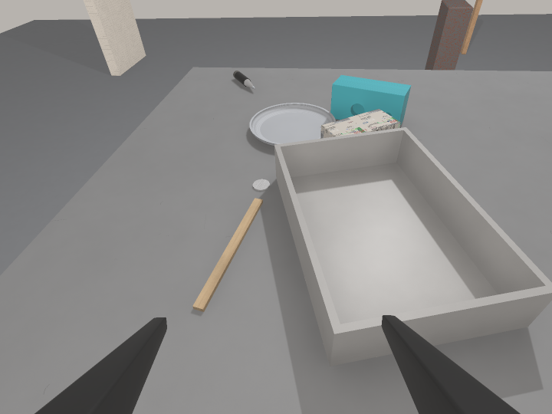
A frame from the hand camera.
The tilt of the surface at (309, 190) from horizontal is 0°.
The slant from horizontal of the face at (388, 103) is 90°.
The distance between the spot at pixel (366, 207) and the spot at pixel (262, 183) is 13.2 centimetres.
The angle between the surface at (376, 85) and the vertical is 90°.
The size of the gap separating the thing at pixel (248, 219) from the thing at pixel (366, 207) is 2.3 centimetres.
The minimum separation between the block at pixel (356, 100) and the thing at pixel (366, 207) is 7.9 centimetres.
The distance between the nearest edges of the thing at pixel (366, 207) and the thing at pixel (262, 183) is 1.0 centimetres.
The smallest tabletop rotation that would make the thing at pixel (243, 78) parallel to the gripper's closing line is 62°.
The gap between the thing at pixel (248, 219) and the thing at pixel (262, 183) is 1.9 centimetres.
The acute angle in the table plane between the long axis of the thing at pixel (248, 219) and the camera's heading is 21°.
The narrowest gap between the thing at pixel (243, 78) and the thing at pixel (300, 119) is 9.2 centimetres.
